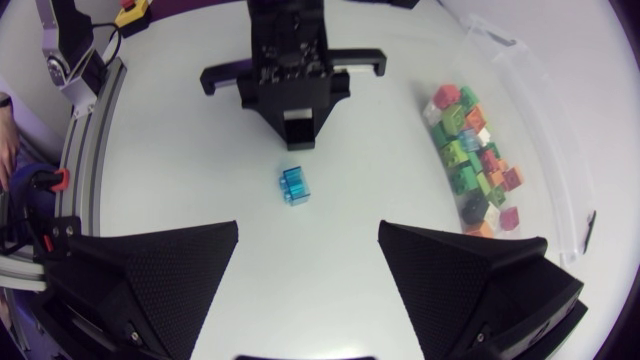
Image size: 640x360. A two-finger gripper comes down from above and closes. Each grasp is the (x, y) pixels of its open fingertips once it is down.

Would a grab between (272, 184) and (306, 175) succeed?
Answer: Yes

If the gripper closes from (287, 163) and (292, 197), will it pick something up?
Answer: No

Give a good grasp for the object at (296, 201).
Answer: [[273, 197], [312, 183]]

